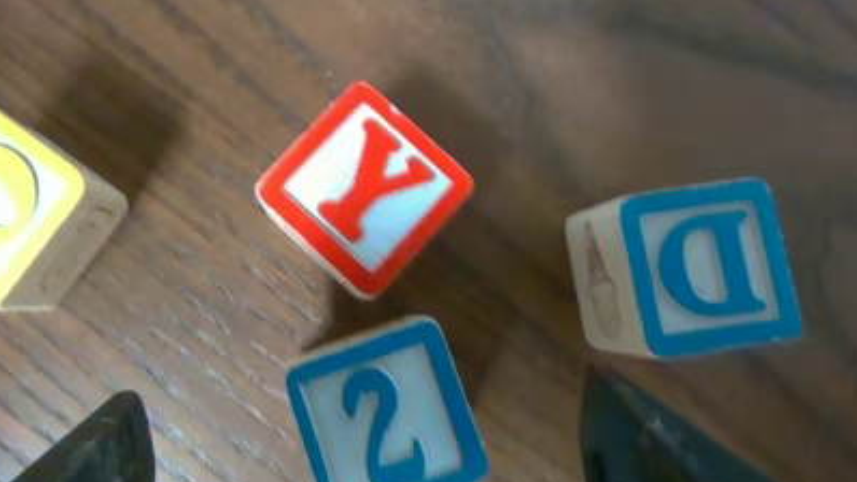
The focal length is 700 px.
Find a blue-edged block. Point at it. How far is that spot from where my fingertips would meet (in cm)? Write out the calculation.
Where the fingertips would meet: pixel (345, 445), depth ≈ 9.5 cm
Blue-edged block: pixel (380, 399), depth ≈ 12.1 cm
Ahead = object depth − fingertip depth = 12.1 − 9.5 = 2.6 cm
Right of the fingertips ≈ 0.6 cm
Down from the fingertips ≈ 0.2 cm
Total distance = √(ahead² + right² + down²) = √(2.6² + 0.6² + 0.2²) = 2.7 cm
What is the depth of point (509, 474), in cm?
14.9
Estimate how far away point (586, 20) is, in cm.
16.7
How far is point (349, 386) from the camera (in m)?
0.121
